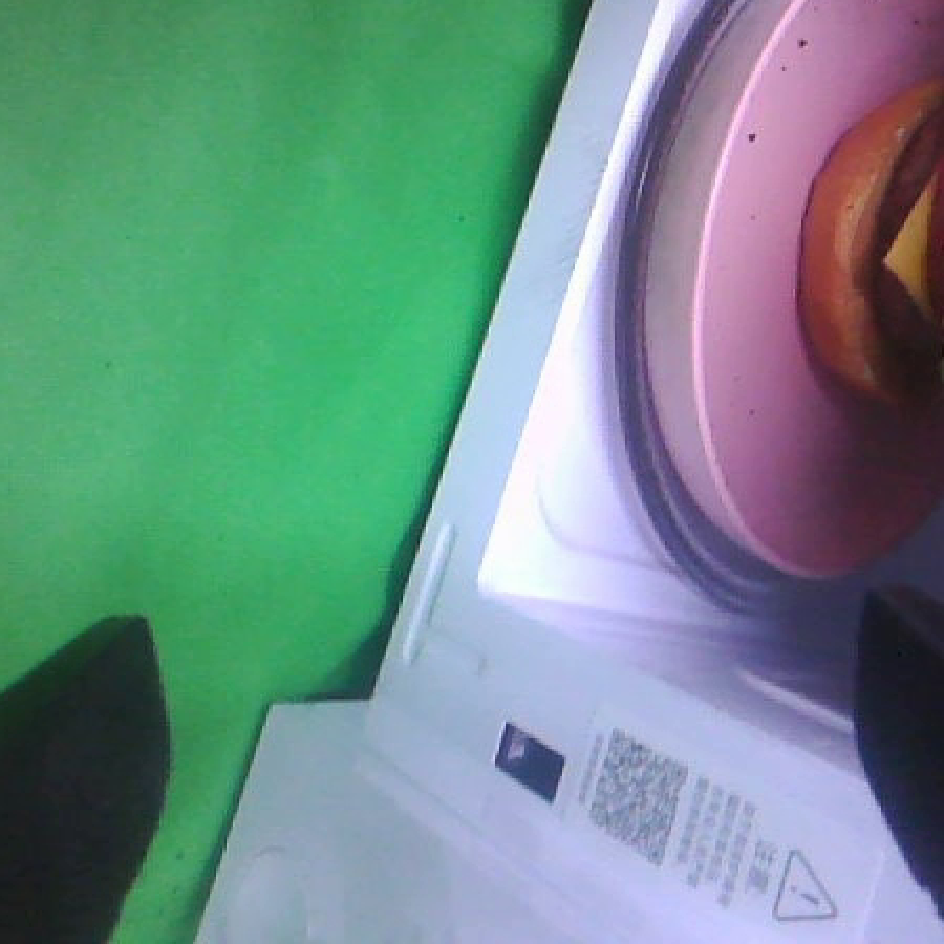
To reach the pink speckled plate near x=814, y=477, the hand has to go right.
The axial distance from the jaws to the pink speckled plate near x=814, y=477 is 22 cm.
